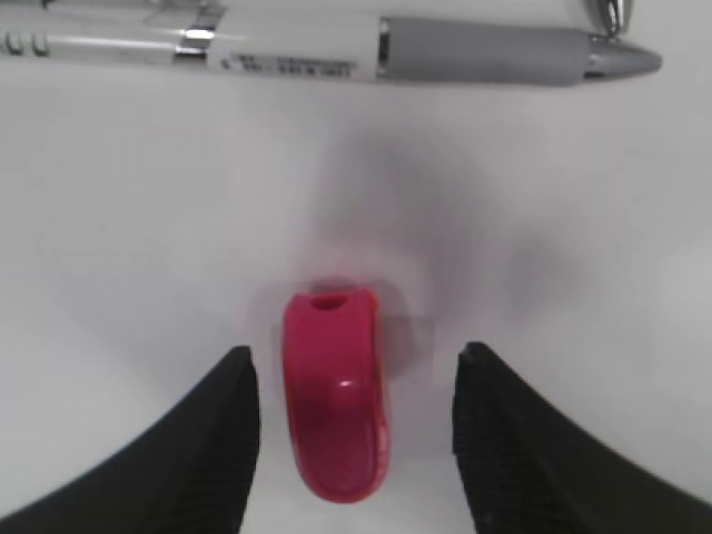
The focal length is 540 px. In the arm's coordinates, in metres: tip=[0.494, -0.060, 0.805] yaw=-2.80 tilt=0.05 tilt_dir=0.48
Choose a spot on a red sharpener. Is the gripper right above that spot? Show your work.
Red sharpener: at (335, 384)
Spot straight below the gripper: (353, 360)
Gap right in the picture ~ -0.003 m
Gap up in the picture ~ 0.006 m (measured parallel to the ground, though from here the point appears below the landing spot)
Picture right, in the arm's axes = (cos(yaw), sin(yaw)) = (cos(-2.80), sin(-2.80)) = (-0.942, -0.335)
Picture up, in the arm's axes = (-sin(yaw), cos(yaw)) = (0.335, -0.942)
Move = gap right * picture right + gap up * picture up = -0.003 * (-0.942, -0.335) + 0.006 * (0.335, -0.942) = (0.005, -0.005) m
Target = tip + move = (0.494, -0.060) + (0.005, -0.005) = (0.499, -0.065) m
Distance to move = sqrt(0.005**2 + (-0.005)**2) = 0.007 m
Lined up (within 0.02 m)? 0.007 < 0.02, so yes
